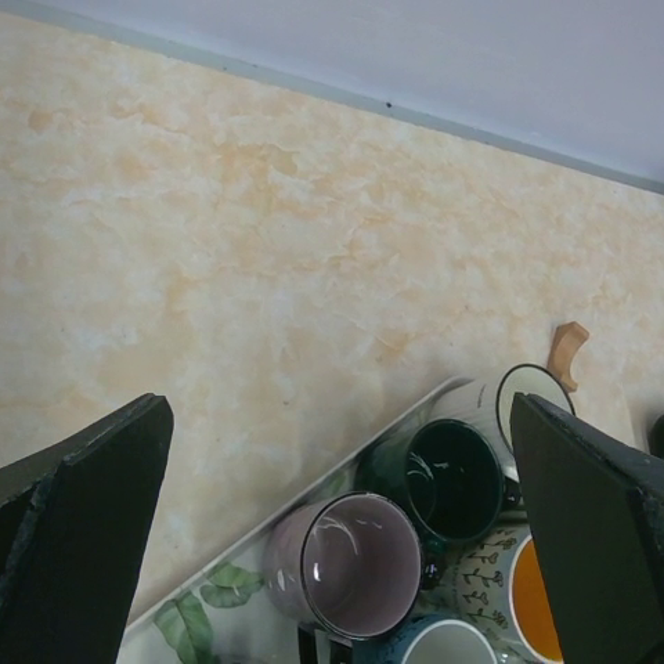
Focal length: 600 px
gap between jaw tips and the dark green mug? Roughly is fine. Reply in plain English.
The separation between the fingertips and the dark green mug measures 38 cm.
